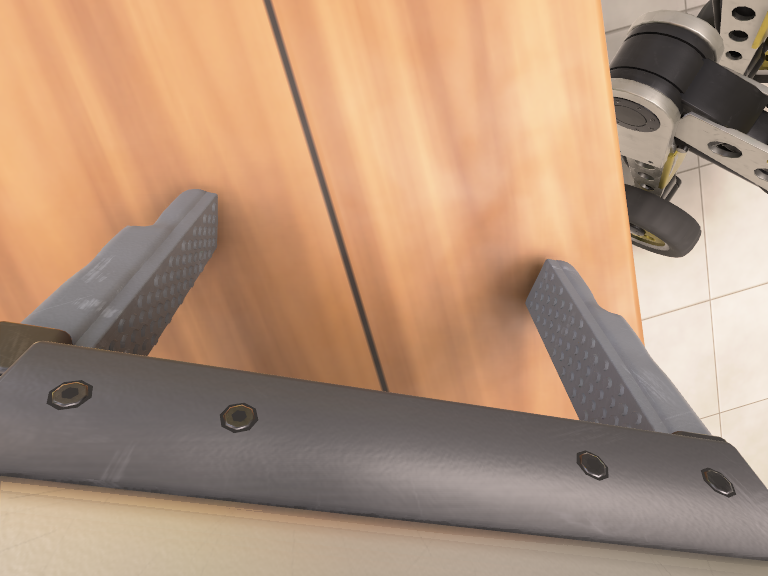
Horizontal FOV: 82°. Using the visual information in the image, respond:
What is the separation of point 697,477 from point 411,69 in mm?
131

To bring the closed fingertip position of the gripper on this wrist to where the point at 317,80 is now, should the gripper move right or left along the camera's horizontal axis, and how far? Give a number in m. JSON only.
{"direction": "left", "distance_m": 0.021}

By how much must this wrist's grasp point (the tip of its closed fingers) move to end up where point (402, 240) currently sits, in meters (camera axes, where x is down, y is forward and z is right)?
(-0.004, 0.004, 0.007)

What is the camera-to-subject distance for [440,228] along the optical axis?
0.16 meters

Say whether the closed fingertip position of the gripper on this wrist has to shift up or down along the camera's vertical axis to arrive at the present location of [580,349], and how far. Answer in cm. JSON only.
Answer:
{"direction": "down", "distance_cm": 3.0}

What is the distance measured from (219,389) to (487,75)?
0.432 ft

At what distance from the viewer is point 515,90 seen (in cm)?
14.7

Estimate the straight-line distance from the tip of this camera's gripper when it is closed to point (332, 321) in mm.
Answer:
32

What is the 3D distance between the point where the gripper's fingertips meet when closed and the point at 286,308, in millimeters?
40

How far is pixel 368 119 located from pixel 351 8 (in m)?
0.03

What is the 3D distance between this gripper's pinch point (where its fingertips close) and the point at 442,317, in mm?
34

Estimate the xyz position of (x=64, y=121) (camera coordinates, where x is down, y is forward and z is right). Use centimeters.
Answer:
(-5.2, 13.7, -9.9)

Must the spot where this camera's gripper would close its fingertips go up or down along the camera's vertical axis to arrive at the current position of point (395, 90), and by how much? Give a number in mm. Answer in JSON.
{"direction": "up", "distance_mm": 52}

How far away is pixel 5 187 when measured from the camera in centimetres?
14.0

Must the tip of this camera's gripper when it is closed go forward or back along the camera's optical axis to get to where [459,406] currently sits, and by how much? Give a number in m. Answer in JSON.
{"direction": "back", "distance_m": 0.084}

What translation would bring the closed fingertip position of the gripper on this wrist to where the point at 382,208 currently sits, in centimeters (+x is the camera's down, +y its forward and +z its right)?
(-1.5, 0.0, 0.0)

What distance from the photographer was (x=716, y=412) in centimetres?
107.7

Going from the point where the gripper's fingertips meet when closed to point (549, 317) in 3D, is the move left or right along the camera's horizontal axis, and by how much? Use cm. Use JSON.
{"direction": "right", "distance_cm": 5.4}

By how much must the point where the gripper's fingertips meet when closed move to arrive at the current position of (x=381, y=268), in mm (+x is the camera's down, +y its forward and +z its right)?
(5, 5, -1)

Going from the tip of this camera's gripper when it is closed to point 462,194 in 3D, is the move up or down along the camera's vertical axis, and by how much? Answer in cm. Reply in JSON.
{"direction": "up", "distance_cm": 2.0}
